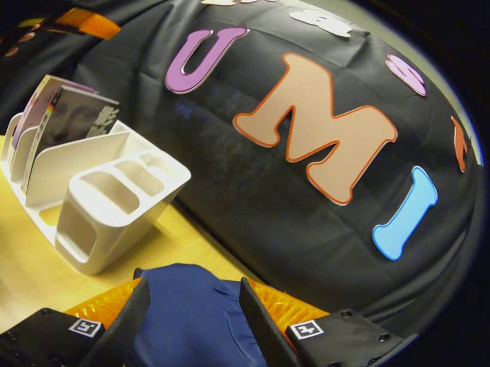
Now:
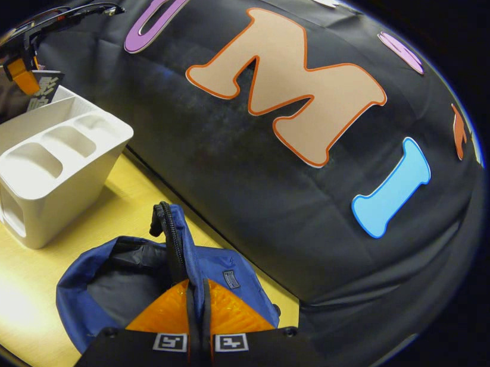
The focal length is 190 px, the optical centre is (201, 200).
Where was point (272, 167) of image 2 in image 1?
[306, 207]
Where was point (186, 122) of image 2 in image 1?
[229, 167]
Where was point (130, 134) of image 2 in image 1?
[188, 176]
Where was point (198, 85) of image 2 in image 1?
[244, 133]
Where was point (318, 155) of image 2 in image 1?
[343, 194]
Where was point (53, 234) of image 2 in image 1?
[109, 263]
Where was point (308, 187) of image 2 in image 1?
[335, 223]
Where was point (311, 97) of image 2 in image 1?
[337, 142]
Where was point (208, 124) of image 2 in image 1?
[250, 169]
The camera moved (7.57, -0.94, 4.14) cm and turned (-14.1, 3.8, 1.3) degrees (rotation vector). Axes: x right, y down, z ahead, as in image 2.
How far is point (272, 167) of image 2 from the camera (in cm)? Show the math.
Same point in image 1: (306, 207)
Lens distortion: too large to triangulate
Depth by eye ≈ 38.8 cm
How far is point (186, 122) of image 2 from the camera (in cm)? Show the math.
Same point in image 1: (229, 167)
Lens distortion: too large to triangulate
Depth by eye ≈ 41.2 cm
